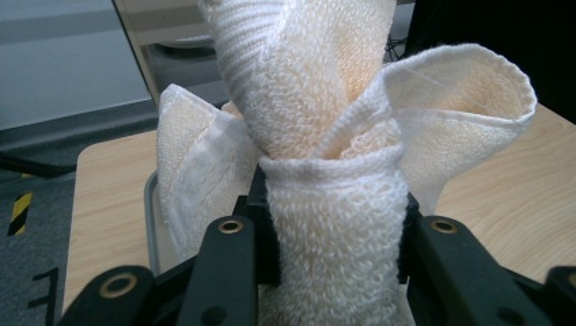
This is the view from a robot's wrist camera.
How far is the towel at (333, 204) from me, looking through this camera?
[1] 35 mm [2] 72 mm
2

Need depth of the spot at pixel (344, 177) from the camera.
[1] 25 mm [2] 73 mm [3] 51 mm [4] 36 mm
2

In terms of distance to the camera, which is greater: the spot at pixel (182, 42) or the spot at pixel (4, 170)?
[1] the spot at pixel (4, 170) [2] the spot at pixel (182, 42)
2

